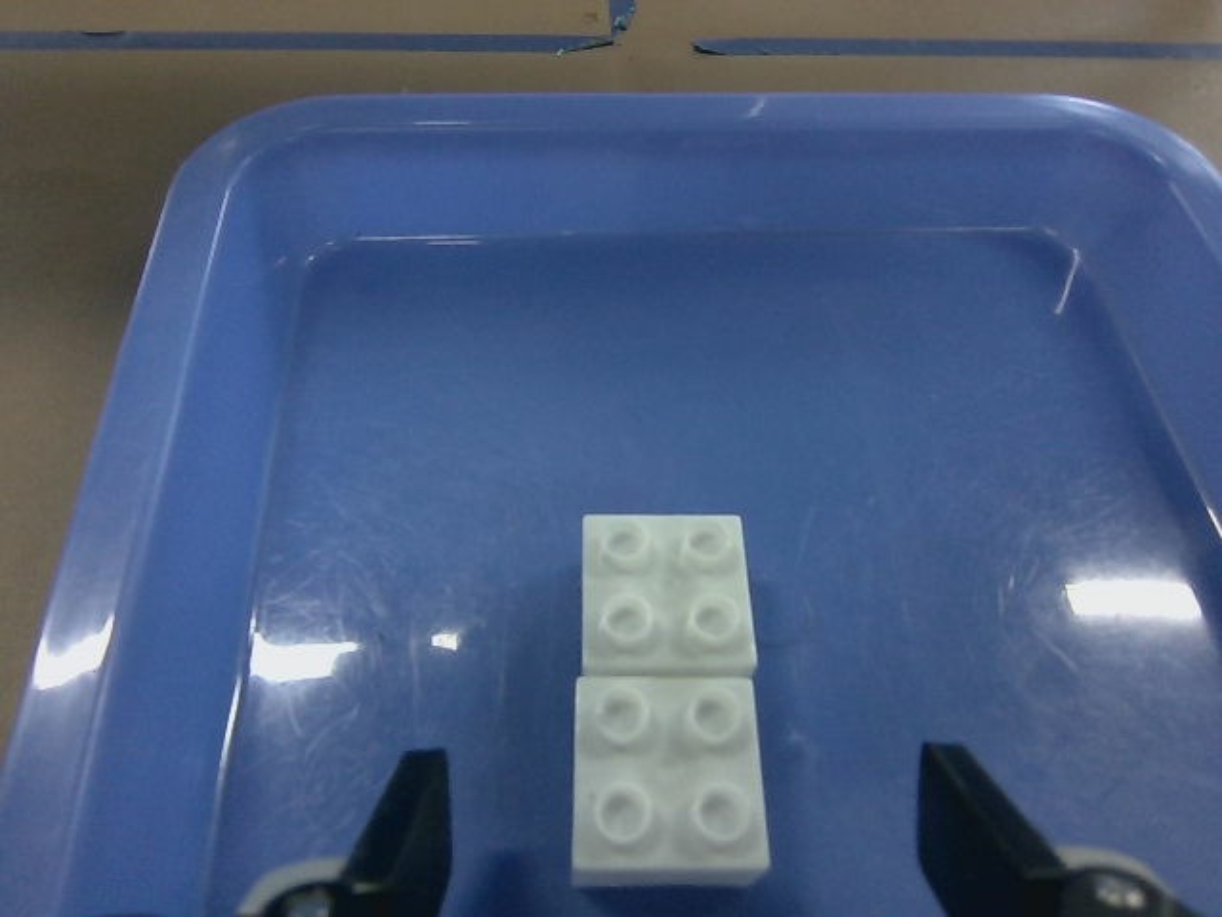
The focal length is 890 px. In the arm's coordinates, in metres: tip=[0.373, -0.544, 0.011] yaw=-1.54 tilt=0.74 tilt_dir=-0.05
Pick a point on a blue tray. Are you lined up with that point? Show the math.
Blue tray: pixel (909, 333)
Where the gripper would land if it went straight down: (681, 780)
Error right in the picture ~ 0.068 m
Error up in the picture ~ 0.118 m
Picture right, in the arm's axes = (cos(yaw), sin(yaw)) = (cos(-1.54), sin(-1.54)) = (0.031, -1.000)
Picture up, in the arm's axes = (-sin(yaw), cos(yaw)) = (1.000, 0.031)
Move = error right * picture right + error up * picture up = 0.068 * (0.031, -1.000) + 0.118 * (1.000, 0.031) = (0.120, -0.064) m
Target = tip + move = (0.373, -0.544) + (0.120, -0.064) = (0.493, -0.608) m
Length of the move = sqrt(0.120**2 + (-0.064)**2) = 0.136 m
Lined up (within 0.02 m)? 0.136 >= 0.02, so no
